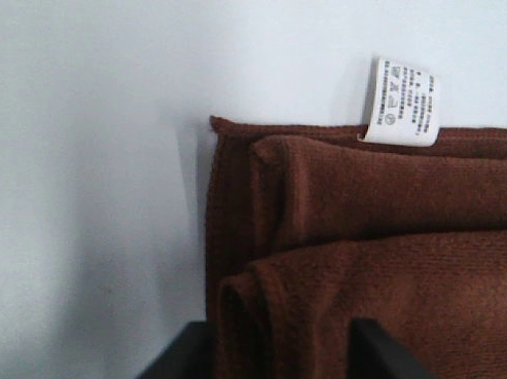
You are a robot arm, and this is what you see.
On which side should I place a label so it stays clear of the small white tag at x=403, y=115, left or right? Left.
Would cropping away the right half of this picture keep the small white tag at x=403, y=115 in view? No.
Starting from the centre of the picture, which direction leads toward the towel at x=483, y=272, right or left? Right.
